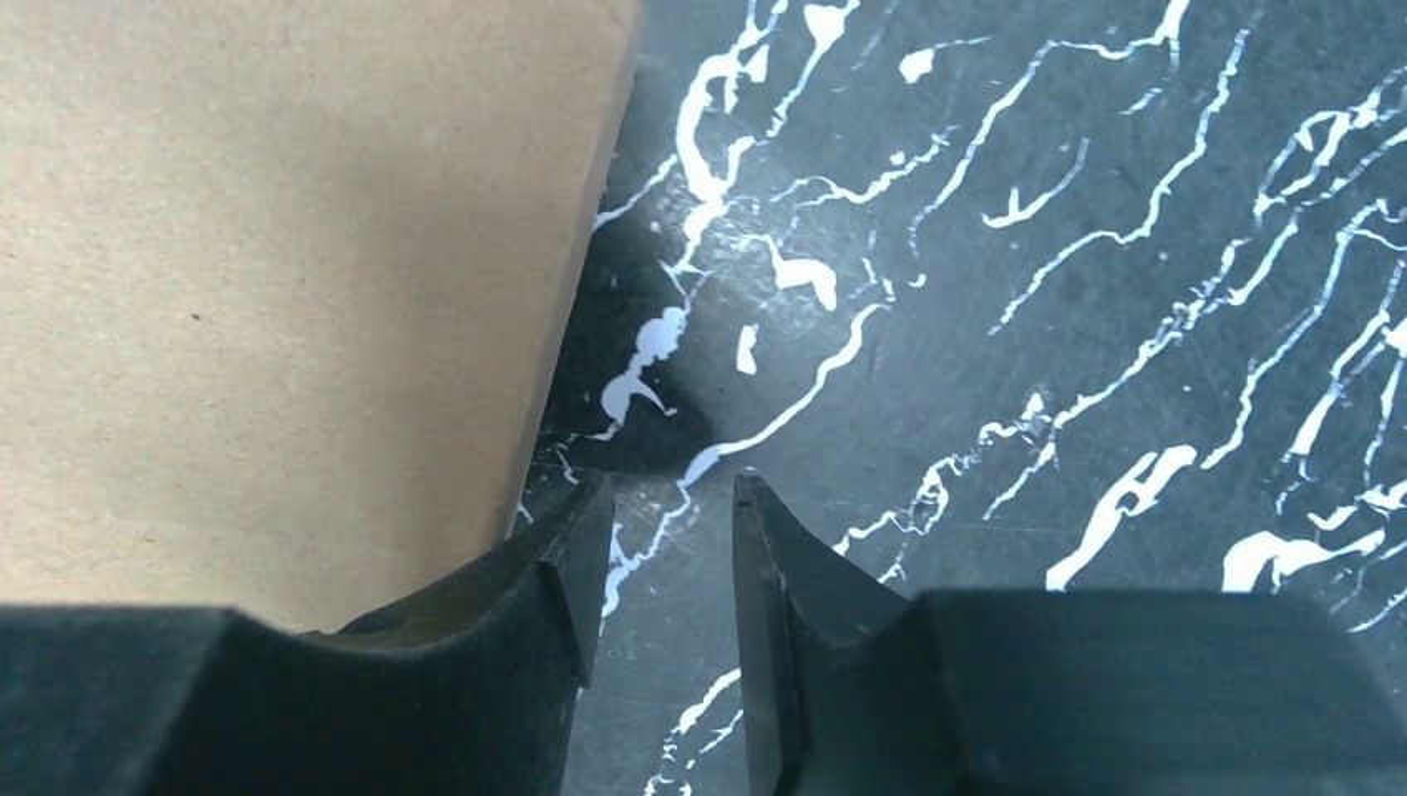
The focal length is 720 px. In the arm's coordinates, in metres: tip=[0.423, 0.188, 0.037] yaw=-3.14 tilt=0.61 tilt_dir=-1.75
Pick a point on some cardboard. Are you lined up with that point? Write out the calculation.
Cardboard: pixel (306, 173)
Going straight down, the gripper lands at: (660, 461)
Error right in the picture: about -0.067 m
Error up in the picture: about 0.064 m
Picture right, in the arm's axes = (cos(yaw), sin(yaw)) = (cos(-3.14), sin(-3.14)) = (-1.000, -0.002)
Picture up, in the arm's axes = (-sin(yaw), cos(yaw)) = (0.002, -1.000)
Move = error right * picture right + error up * picture up = -0.067 * (-1.000, -0.002) + 0.064 * (0.002, -1.000) = (0.067, -0.064) m
New position = tip + move = (0.423, 0.188) + (0.067, -0.064) = (0.490, 0.124) m
Distance to move = sqrt(0.067^2 + (-0.064)^2) = 0.093 m
Lined up (within 0.02 m)? 0.093 >= 0.02, so no
